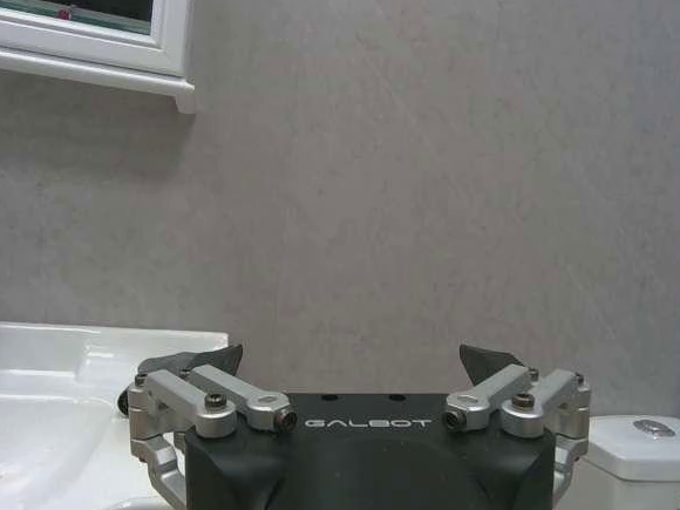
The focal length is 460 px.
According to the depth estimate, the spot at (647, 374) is 1.024 meters from the camera.
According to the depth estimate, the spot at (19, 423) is 0.578 meters from the camera.
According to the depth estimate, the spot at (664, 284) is 1.029 meters from the camera.
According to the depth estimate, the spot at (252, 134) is 0.778 meters from the camera.
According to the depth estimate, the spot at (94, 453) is 0.463 meters from the camera.
